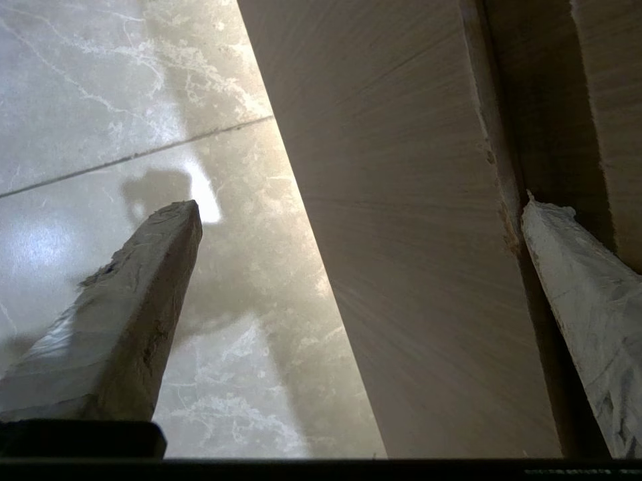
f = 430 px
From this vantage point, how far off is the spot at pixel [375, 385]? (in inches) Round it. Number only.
13
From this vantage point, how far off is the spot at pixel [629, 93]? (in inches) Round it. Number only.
4
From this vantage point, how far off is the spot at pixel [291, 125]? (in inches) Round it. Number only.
12
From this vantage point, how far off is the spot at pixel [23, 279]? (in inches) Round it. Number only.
20
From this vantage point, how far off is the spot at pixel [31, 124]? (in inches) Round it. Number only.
19
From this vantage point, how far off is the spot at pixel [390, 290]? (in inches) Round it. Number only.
9
